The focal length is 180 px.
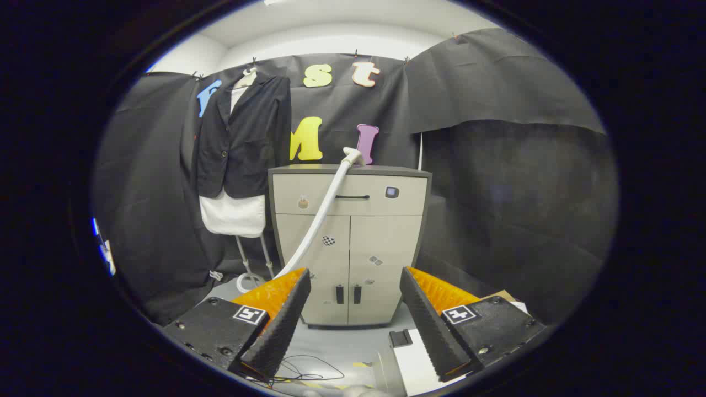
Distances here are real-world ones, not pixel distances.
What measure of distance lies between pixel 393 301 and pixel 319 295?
362mm

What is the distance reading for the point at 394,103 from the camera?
1.033m

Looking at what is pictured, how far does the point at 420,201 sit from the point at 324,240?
1.191 ft

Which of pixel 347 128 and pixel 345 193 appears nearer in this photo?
pixel 345 193

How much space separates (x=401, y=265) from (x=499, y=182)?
0.592 m

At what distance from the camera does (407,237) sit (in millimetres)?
621

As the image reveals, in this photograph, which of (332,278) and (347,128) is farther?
(347,128)

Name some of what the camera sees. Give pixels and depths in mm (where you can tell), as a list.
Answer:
- white steamer hose (319,215)
- white shirt (235,215): 597 mm
- grey cabinet (349,242): 610 mm
- pale floor (331,344)
- stand (245,262): 821 mm
- dark jacket (242,138): 549 mm

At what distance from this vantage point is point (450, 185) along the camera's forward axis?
875mm

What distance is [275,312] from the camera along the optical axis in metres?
0.076

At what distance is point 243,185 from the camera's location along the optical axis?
58.7 cm

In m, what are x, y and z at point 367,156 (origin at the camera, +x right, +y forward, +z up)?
(0.059, 1.143, 0.344)

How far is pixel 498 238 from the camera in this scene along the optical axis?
595 millimetres

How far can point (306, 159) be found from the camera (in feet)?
3.606

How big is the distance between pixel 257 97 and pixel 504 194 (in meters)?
1.155

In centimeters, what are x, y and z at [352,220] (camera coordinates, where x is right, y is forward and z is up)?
(-1.8, 58.4, -7.3)

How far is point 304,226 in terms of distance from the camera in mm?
566
